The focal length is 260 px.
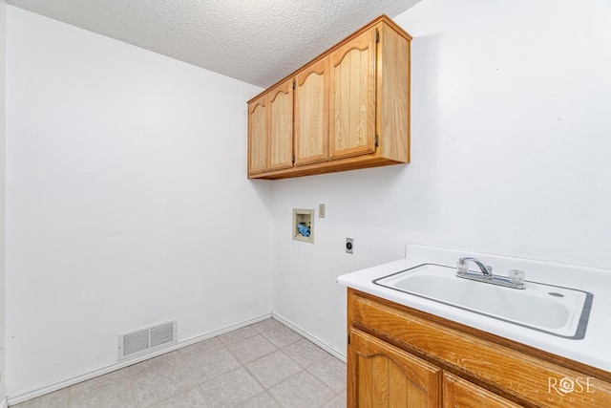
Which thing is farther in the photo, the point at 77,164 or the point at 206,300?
the point at 206,300

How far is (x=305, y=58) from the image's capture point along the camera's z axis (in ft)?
6.97

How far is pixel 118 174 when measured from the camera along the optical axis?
6.23ft

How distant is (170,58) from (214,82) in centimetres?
37

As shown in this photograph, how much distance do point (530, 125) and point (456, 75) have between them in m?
0.46

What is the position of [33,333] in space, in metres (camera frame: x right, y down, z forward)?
(-1.72, 0.82, 1.62)

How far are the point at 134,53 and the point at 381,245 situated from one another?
233 cm

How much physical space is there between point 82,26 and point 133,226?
141 cm

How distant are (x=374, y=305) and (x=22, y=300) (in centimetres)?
212

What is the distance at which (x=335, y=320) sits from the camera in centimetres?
205

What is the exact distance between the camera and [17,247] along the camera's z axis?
1573 mm

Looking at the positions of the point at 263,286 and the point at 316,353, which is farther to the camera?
the point at 263,286

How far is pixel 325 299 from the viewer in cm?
216

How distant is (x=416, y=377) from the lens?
934 mm

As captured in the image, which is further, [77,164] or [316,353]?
[316,353]

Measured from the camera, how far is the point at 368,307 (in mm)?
1130

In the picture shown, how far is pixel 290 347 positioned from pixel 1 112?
8.15ft

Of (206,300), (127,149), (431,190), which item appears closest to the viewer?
(431,190)

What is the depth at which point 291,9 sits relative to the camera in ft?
5.11

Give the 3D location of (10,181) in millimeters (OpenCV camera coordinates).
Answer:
(-1794, -140, 1558)

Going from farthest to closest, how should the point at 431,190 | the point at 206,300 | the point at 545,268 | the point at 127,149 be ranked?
the point at 206,300 > the point at 127,149 > the point at 431,190 > the point at 545,268

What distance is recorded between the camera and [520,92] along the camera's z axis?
1191 millimetres

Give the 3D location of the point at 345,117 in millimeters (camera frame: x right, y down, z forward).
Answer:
(241, -528, 1556)
